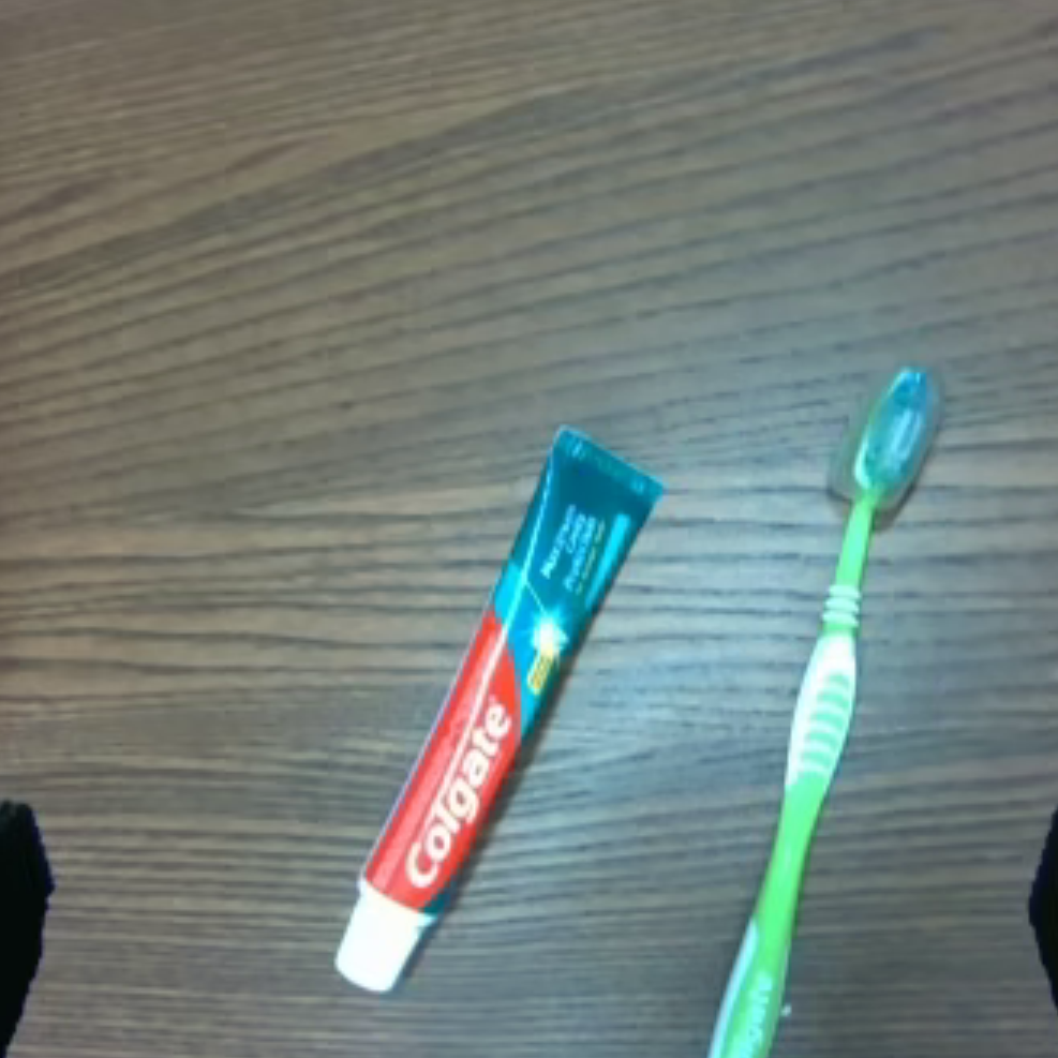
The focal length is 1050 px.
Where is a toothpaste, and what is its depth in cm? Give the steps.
Position in the image: (593, 500)
Edge pixels: (351, 978), (613, 455)
Span in the image = sqrt((613 - 351)**2 + (978 - 455)**2) = 585 px
Actual span ~ 14.6 cm
Depth = focal length * actual span / span in the image = 1050 * 14.6 / 585 = 26.2 cm
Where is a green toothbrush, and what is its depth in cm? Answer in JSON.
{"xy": [889, 445], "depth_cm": 24.9}
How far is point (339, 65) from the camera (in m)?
0.336
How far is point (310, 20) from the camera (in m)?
0.343
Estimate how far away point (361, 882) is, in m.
0.257
